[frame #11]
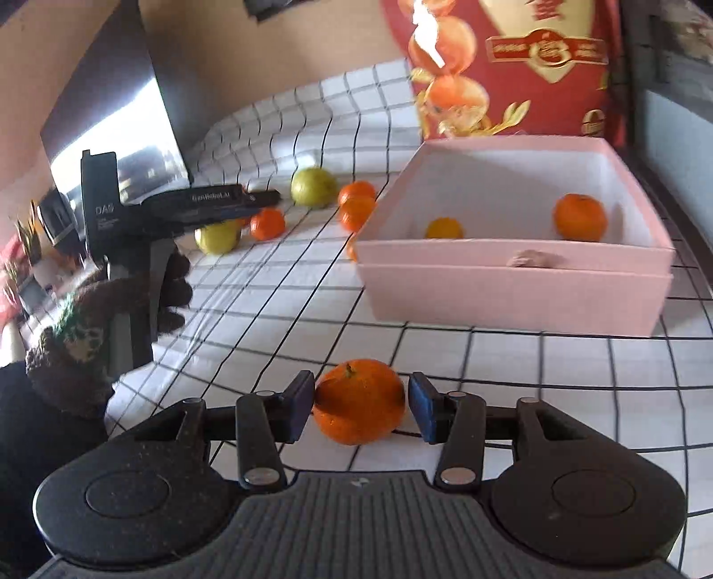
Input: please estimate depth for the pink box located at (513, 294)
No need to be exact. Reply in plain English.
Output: Close to 19 cm.
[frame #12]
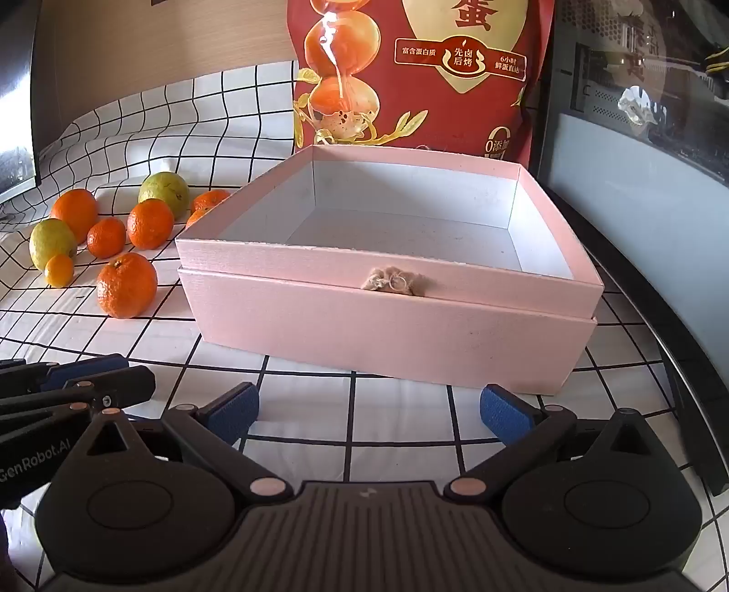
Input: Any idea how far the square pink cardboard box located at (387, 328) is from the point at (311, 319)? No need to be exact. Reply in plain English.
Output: That's roughly 3 cm.
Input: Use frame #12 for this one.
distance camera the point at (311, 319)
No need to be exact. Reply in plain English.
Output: Around 15 cm.
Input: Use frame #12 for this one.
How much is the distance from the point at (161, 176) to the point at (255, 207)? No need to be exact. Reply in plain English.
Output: Approximately 18 cm.
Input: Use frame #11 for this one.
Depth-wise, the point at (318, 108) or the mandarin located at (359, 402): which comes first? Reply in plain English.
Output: The mandarin located at (359, 402) is closest.
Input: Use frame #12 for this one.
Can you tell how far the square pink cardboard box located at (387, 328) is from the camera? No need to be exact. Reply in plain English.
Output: Close to 15 cm.
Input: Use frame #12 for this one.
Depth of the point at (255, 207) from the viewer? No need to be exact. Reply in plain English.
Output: 21 cm from the camera.
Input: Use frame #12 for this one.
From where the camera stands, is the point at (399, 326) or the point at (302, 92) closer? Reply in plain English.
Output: The point at (399, 326) is closer to the camera.
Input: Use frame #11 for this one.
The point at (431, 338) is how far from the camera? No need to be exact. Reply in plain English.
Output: Roughly 22 cm from the viewpoint.
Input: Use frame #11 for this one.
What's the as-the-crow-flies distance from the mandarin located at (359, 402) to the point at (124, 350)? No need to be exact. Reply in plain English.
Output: It comes to 20 cm.
